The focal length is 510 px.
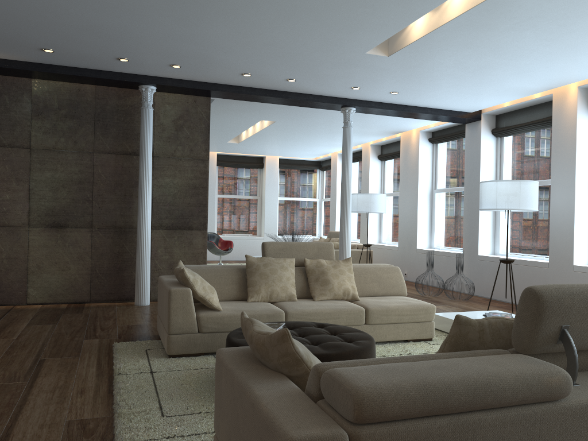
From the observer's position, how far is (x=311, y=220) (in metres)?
15.5

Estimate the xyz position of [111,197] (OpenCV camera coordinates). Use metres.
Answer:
(-2.46, -0.31, 6.85)

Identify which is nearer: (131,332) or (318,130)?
(131,332)

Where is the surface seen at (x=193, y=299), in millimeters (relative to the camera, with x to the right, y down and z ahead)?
(-925, 729, 4699)

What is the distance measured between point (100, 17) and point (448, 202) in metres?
7.01

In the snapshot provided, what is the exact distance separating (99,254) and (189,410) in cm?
434

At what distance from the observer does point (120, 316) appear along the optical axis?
19.5ft

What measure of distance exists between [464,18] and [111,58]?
12.7 ft

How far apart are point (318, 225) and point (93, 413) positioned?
12722 millimetres

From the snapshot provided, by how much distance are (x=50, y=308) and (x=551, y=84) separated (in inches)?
274

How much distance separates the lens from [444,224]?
9761mm

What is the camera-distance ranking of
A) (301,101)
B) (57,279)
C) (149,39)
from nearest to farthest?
1. (149,39)
2. (57,279)
3. (301,101)

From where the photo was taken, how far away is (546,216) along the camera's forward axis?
747 cm

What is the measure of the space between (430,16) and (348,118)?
9.53 feet

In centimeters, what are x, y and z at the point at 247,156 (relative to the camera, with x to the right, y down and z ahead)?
(-134, -185, 1471)

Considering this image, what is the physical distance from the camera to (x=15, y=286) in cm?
647

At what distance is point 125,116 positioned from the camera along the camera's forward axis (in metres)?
6.90

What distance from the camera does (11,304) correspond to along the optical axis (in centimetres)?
646

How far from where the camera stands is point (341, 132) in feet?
34.1

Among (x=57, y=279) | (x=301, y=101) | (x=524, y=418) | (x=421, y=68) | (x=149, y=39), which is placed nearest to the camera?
(x=524, y=418)

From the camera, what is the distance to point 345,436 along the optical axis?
1.40 m

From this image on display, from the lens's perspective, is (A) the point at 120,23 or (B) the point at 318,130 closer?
(A) the point at 120,23

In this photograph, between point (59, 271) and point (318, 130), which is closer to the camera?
point (59, 271)
